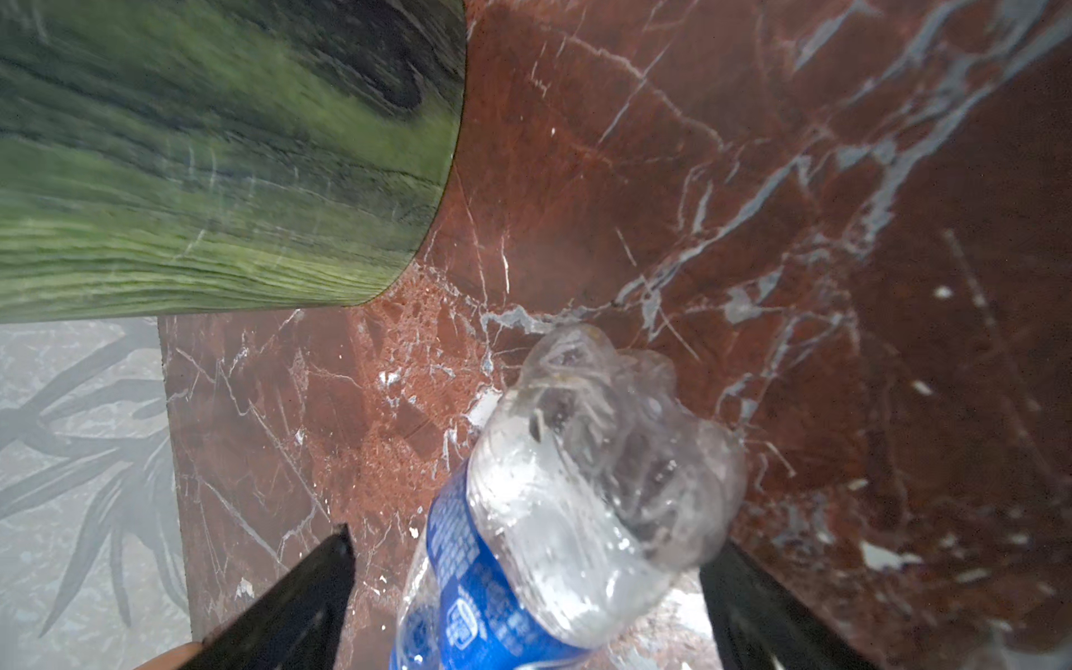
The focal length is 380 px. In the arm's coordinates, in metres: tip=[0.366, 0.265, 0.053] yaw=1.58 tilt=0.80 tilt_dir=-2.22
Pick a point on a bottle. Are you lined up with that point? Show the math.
Bottle: at (589, 501)
Going straight down, the gripper lands at: (517, 553)
Offset right in the picture ≈ 0.023 m
Offset up in the picture ≈ 0.020 m
Picture right, in the arm's axes = (cos(yaw), sin(yaw)) = (cos(1.58), sin(1.58)) = (-0.009, 1.000)
Picture up, in the arm's axes = (-sin(yaw), cos(yaw)) = (-1.000, -0.009)
Move = offset right * picture right + offset up * picture up = 0.023 * (-0.009, 1.000) + 0.020 * (-1.000, -0.009) = (-0.020, 0.023) m
New position = tip + move = (0.366, 0.265) + (-0.020, 0.023) = (0.346, 0.288) m
Length of the move = sqrt((-0.020)^2 + 0.023^2) = 0.030 m
Lined up (within 0.02 m)? 0.030 >= 0.02, so no
